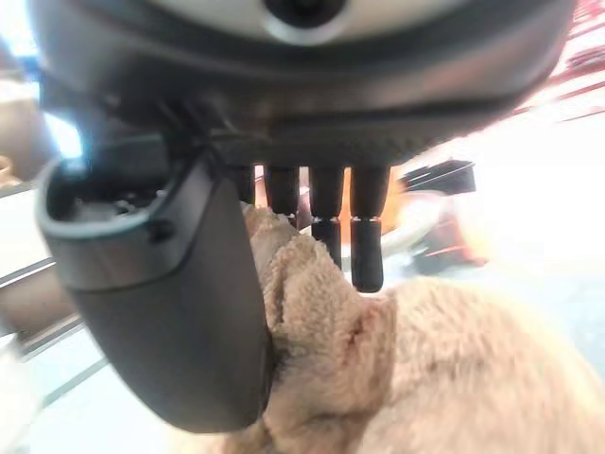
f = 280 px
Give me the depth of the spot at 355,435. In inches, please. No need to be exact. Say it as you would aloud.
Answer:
Three inches.
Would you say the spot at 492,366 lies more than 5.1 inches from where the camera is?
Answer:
No.
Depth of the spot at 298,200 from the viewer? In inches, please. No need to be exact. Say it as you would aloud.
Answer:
Six inches.
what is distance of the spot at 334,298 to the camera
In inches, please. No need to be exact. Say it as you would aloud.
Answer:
Three inches.
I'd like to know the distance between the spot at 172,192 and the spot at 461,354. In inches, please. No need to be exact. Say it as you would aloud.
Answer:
Three inches.
